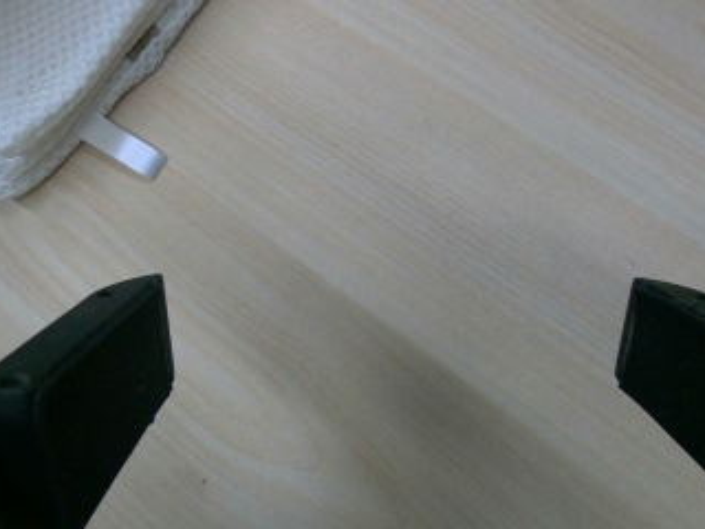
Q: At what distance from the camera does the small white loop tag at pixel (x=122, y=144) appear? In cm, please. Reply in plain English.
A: 17.2 cm.
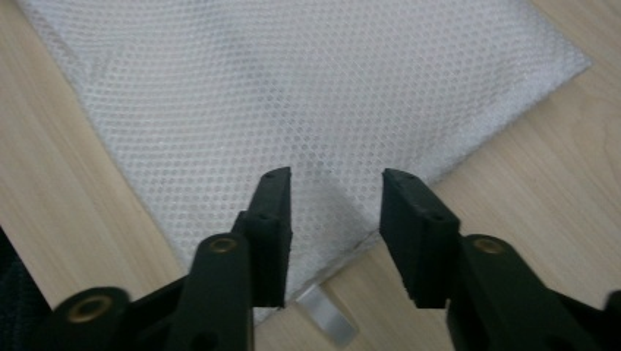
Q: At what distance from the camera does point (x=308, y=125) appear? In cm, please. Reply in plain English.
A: 14.8 cm.
